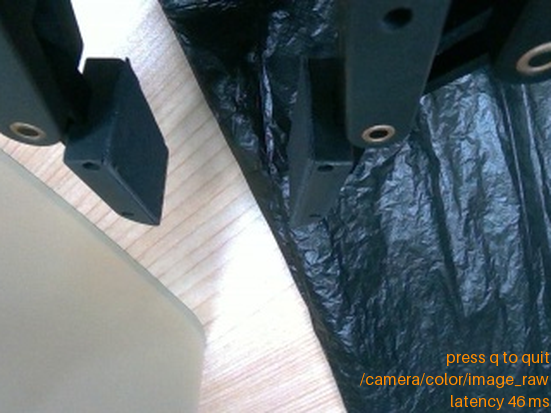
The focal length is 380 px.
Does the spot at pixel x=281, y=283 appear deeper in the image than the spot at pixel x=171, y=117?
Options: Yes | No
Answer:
Yes
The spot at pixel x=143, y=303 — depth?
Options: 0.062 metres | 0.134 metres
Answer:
0.134 metres
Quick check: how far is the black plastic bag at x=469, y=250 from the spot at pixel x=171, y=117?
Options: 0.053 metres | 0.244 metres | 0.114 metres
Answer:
0.114 metres
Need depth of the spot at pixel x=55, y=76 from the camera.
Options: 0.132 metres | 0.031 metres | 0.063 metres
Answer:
0.063 metres
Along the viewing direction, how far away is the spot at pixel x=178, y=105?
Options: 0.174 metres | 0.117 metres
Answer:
0.117 metres
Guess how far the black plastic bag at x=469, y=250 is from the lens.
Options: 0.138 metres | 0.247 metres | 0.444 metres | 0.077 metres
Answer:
0.138 metres
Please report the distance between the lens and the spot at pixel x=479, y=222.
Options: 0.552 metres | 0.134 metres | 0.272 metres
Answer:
0.134 metres
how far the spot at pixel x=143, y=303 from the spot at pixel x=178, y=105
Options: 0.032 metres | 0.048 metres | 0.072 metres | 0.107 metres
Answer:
0.072 metres
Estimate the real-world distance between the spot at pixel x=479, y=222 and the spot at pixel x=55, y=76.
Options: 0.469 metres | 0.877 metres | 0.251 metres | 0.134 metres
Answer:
0.134 metres
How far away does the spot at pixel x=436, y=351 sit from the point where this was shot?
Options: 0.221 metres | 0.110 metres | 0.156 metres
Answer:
0.156 metres
